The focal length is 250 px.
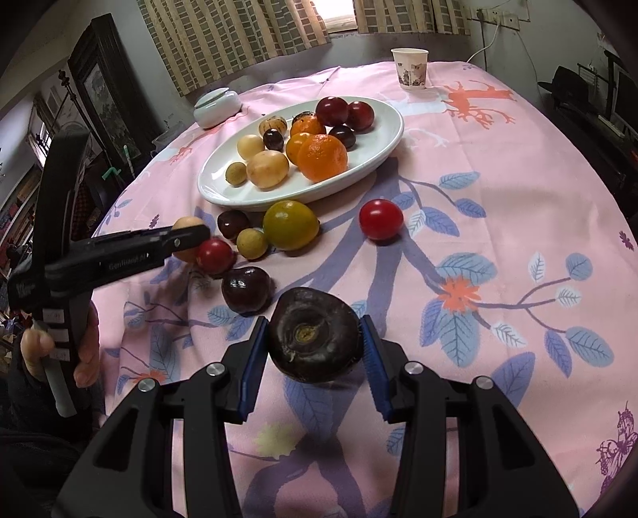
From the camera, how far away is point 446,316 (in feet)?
0.420

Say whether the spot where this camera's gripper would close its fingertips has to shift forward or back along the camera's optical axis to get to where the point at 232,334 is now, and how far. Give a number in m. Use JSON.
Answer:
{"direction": "forward", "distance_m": 0.034}

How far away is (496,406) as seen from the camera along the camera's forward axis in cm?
5.0

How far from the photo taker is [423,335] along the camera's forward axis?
5.00 inches

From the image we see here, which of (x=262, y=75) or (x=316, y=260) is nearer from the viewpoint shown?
(x=316, y=260)

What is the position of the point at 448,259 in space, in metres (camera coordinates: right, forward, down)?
(0.091, 0.150, -0.001)

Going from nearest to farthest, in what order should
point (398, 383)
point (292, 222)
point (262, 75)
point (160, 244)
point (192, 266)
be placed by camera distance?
point (398, 383) < point (160, 244) < point (292, 222) < point (192, 266) < point (262, 75)

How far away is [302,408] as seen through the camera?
0.401 feet

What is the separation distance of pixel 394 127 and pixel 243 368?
0.864 feet

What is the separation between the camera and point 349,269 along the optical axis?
0.171 meters

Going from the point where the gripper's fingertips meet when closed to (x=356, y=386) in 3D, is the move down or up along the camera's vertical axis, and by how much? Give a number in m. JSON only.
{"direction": "down", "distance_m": 0.034}

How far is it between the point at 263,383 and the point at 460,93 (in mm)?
489

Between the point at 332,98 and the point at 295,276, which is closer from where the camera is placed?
the point at 295,276

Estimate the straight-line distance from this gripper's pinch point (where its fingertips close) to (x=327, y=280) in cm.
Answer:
4.8

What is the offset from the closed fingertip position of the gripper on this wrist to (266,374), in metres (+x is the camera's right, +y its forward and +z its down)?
(-0.032, 0.011, 0.035)

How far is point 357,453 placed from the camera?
97 millimetres

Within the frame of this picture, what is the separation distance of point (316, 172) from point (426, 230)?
105 millimetres

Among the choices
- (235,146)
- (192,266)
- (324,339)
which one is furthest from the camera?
(235,146)

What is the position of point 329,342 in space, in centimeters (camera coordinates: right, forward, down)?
(0.6, 10.2, 3.5)

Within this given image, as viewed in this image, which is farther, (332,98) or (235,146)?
(235,146)

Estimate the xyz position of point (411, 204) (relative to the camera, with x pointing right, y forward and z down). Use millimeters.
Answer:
(77, 184, -45)

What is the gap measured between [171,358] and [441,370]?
0.192 m

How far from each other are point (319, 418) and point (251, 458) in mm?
47

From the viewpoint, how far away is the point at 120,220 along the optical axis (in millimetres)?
375

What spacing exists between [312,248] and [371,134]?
6.91 inches

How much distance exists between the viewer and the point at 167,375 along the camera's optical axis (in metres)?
0.152

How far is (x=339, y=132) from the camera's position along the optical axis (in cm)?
24.4
